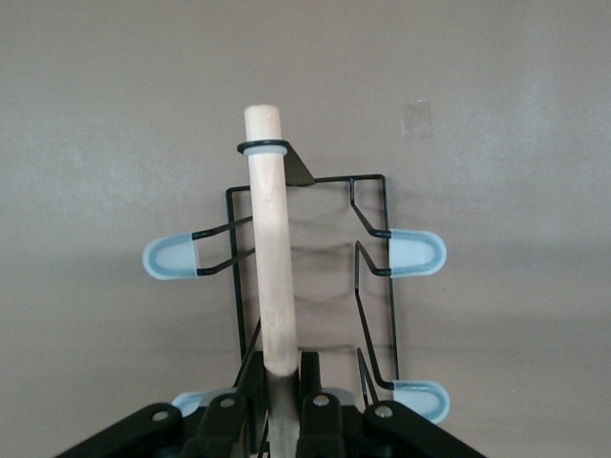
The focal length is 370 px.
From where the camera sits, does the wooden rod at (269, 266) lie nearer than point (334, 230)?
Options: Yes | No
Yes
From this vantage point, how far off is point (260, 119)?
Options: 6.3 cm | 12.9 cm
12.9 cm
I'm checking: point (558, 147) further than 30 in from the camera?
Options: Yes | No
No
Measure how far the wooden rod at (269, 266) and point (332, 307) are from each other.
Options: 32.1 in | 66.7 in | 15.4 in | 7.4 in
7.4 in
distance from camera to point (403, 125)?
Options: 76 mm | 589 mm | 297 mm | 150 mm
297 mm
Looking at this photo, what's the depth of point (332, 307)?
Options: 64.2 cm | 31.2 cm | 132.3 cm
31.2 cm
